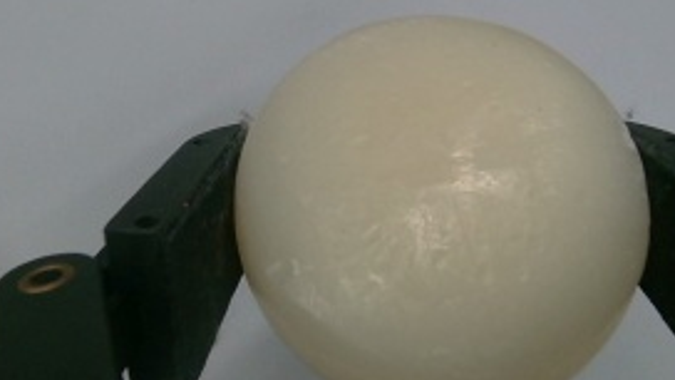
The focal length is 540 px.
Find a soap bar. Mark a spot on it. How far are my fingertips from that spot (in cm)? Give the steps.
Where the fingertips would meet: at (420, 162), depth ≈ 11.4 cm
Soap bar: at (442, 204), depth ≈ 7.2 cm
Forward = object depth - fingertip depth = 7.2 - 11.4 = -4.2 cm
Right of the fingertips ≈ -0.1 cm
Down from the fingertips ≈ 0.3 cm
Total distance = √(forward² + right² + down²) = √((-4.2)² + (-0.1)² + 0.3²) = 4.2 cm
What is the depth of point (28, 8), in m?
0.214
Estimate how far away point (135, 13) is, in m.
0.213
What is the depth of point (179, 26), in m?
0.210
